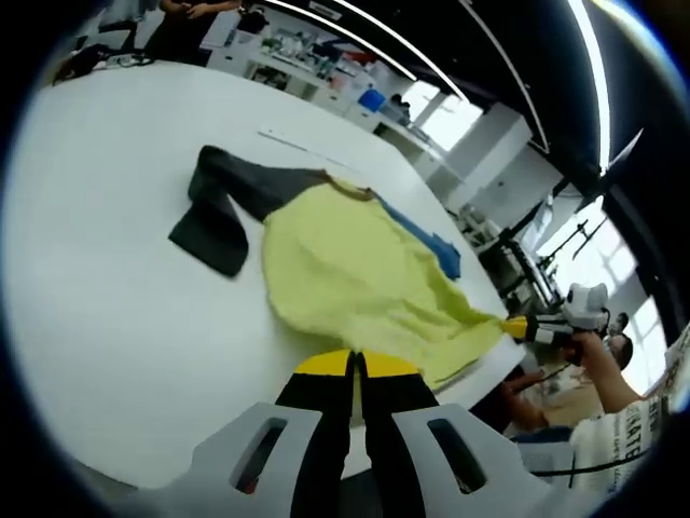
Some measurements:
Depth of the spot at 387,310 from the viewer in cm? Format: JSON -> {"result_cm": 29.3}
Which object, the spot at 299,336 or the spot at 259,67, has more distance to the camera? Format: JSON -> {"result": "spot at 259,67"}
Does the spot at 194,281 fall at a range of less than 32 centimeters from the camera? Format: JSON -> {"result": true}
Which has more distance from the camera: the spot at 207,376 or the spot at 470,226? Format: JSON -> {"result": "spot at 470,226"}
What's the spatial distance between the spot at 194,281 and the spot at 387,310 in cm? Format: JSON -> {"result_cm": 23.0}
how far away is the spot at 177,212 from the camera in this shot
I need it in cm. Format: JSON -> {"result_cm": 19.7}
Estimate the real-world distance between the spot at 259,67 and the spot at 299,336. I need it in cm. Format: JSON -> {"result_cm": 510.4}
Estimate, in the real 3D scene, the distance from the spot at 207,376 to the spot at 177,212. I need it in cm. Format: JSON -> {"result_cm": 17.8}
